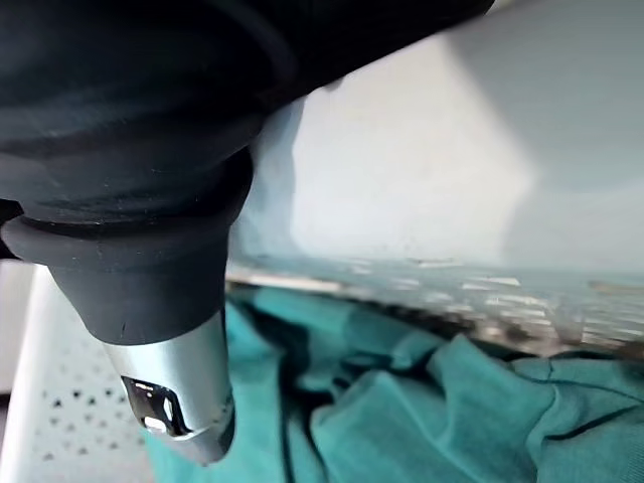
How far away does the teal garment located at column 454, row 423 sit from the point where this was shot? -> 0.107 metres.
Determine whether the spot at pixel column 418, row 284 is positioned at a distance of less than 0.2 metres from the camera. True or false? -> True.
